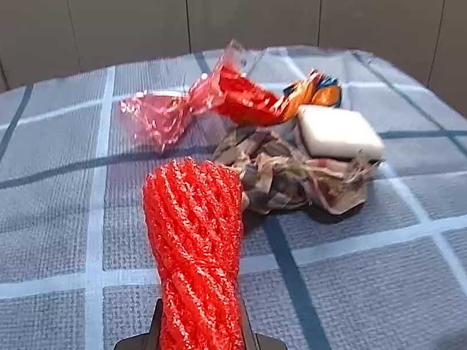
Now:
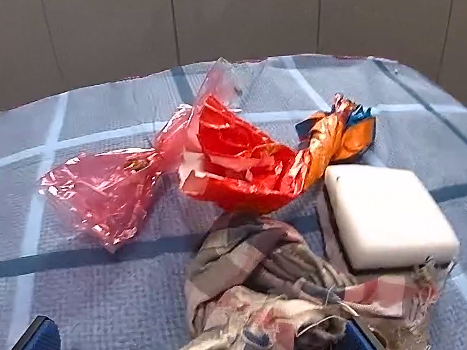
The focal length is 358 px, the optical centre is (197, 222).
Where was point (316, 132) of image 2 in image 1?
[293, 89]
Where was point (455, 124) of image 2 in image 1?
[410, 97]
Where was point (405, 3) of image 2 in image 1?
[399, 9]
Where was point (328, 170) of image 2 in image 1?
[299, 107]
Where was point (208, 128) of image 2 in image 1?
[225, 77]
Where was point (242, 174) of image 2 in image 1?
[246, 102]
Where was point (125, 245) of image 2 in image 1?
[169, 150]
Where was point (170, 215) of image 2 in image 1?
[198, 136]
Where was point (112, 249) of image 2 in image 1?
[161, 150]
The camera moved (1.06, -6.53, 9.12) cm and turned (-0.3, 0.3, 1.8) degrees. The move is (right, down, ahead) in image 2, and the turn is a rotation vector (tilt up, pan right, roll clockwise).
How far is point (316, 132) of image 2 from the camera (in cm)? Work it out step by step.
Match in image 1: (293, 89)
Lens distortion: too large to triangulate
Depth by eye ≈ 18.3 cm
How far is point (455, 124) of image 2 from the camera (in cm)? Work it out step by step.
Match in image 1: (410, 97)
Lens distortion: too large to triangulate
Depth by eye ≈ 23.8 cm
